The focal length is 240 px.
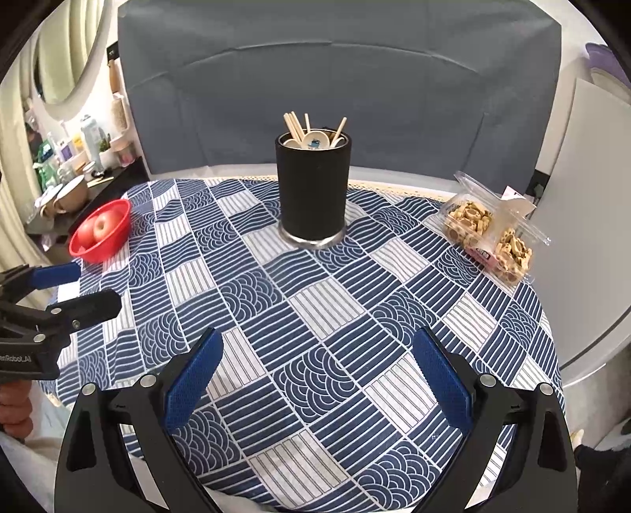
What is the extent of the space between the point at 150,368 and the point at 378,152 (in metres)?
0.618

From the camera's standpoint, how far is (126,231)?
0.388 metres

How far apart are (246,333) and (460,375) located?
262 millimetres

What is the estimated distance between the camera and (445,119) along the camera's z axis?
1.412 feet

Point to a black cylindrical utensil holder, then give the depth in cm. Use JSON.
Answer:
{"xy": [312, 190], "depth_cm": 31.7}

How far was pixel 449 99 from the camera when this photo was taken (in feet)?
1.283

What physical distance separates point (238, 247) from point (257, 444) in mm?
293

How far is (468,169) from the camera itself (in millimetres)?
510

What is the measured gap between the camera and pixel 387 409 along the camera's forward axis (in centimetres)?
22.1

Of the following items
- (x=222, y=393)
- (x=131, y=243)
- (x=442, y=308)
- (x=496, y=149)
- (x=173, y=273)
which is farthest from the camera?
(x=496, y=149)

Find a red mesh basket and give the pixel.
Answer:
(118,243)

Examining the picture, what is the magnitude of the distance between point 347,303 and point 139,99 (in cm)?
75.5

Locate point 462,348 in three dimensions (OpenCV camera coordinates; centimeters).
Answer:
(19.6, 11.4, 26.5)

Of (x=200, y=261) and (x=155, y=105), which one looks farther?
(x=155, y=105)

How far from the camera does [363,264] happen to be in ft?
1.197

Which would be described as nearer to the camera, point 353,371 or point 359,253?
point 353,371

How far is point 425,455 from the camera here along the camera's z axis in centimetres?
17.7

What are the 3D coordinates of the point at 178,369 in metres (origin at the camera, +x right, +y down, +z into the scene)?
(-0.051, 0.040, 0.074)

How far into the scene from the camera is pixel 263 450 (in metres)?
0.190
